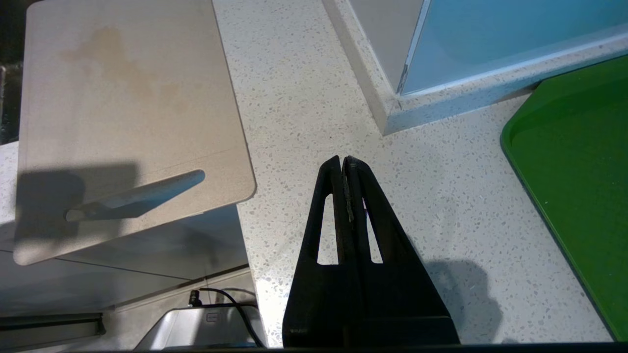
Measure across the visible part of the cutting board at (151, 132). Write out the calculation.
Actual span ~ 26.6 cm
Edges: (19, 132), (243, 132)
Span in pixels = 243 - 19 = 224 px
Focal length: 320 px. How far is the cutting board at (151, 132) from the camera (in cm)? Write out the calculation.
Depth = focal length * actual span / span in pixels = 320 * 26.6 / 224 = 38.0 cm
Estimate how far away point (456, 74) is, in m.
0.294
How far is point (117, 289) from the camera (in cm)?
80.5
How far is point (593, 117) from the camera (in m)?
0.324
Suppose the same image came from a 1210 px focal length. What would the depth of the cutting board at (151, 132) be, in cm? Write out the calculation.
Depth = focal length * actual span / span in pixels = 1210 * 26.6 / 224 = 143.7 cm
